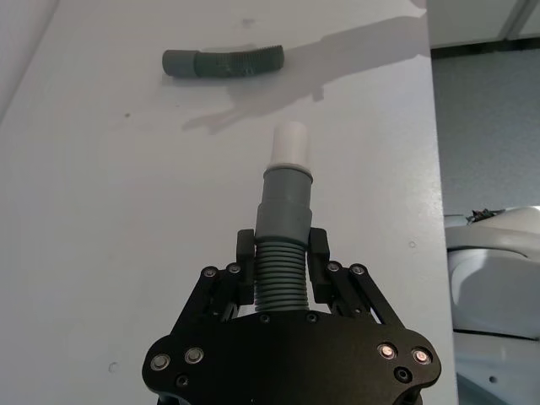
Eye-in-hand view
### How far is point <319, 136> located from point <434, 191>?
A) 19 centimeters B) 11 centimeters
B) 11 centimeters

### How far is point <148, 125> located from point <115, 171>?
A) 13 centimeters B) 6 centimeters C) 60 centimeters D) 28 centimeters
B) 6 centimeters

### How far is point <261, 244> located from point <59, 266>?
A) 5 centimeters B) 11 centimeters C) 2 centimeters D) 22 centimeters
D) 22 centimeters

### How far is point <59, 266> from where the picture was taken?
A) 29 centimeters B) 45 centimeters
A) 29 centimeters

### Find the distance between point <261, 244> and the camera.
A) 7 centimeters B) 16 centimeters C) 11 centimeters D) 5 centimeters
B) 16 centimeters

